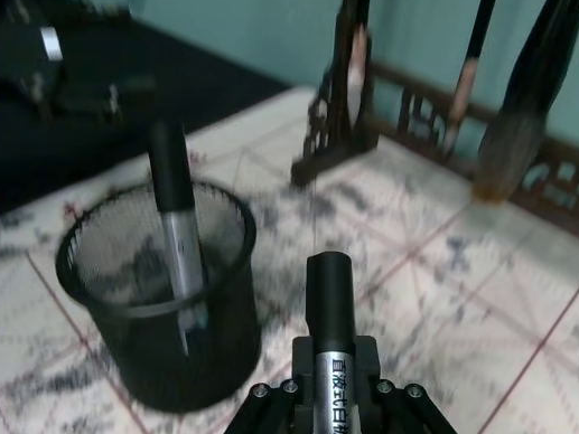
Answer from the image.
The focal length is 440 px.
(1) Does this frame include the held marker? Return a boolean.
Solution: True
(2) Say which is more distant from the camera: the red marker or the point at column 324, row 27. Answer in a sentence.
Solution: This image doesn't seem to have a red marker in it.
(3) need distance the point at column 442, row 332 to the point at column 423, row 424
Tell me briefly.
Solution: Around 115 mm.
